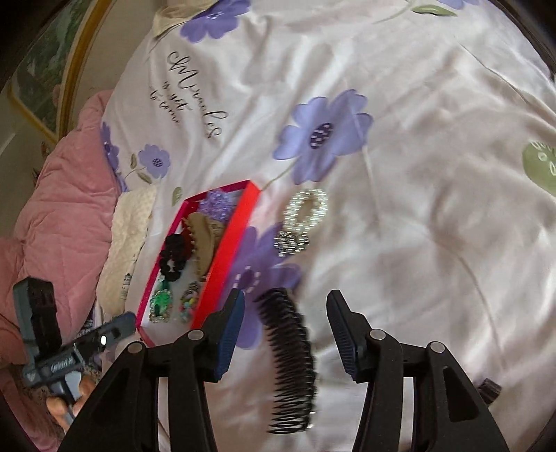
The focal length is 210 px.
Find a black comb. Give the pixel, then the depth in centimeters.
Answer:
[290,362], 15.9 centimeters

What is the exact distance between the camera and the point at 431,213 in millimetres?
143

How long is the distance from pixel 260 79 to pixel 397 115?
27.6cm

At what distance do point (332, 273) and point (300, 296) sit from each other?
0.113ft

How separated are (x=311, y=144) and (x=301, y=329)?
0.820 ft

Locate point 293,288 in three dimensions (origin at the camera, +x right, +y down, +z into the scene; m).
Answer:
(0.010, 0.047, 0.197)

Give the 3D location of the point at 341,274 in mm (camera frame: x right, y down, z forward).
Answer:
(49, 30, 172)

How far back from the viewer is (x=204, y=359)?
6.9 centimetres

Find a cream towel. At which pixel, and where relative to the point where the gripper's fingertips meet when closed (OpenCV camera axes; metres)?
(127, 243), offset (-0.486, -0.021, 0.414)

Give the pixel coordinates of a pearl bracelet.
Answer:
[306,212]

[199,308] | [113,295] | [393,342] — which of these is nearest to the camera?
[393,342]

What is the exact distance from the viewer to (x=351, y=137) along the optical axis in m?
0.24

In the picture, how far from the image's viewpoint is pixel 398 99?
20.0 cm

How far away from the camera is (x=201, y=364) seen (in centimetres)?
6.6

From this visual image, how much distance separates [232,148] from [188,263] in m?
0.23

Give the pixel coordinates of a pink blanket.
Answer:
(59, 209)

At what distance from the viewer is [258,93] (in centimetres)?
34.8

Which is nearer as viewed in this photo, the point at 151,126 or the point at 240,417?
the point at 240,417

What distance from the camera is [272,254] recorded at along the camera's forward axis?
0.811 feet

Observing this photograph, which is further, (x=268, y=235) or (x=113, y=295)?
(x=113, y=295)

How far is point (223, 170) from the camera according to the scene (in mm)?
390
